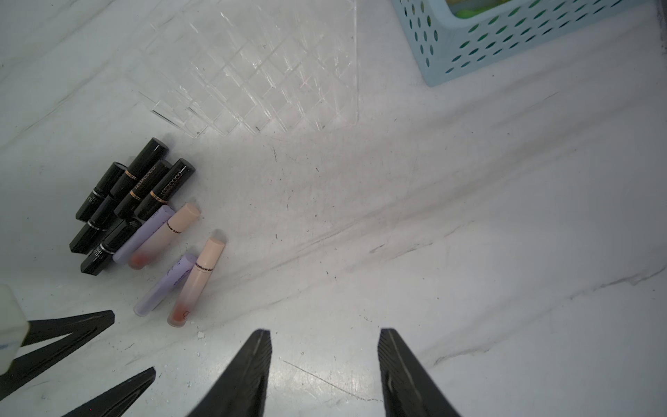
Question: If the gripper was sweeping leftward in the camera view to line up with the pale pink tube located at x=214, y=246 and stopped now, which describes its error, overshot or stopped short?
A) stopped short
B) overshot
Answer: A

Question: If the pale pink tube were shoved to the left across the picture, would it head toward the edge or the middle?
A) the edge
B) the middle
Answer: A

